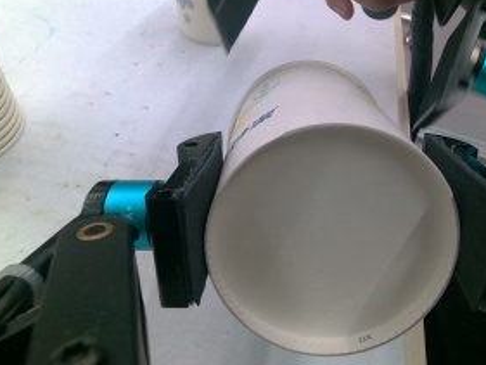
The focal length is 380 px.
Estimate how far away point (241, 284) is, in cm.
7.7
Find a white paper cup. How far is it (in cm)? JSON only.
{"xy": [331, 241], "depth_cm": 7.3}
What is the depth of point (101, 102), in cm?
27.2
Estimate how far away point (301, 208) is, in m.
0.07
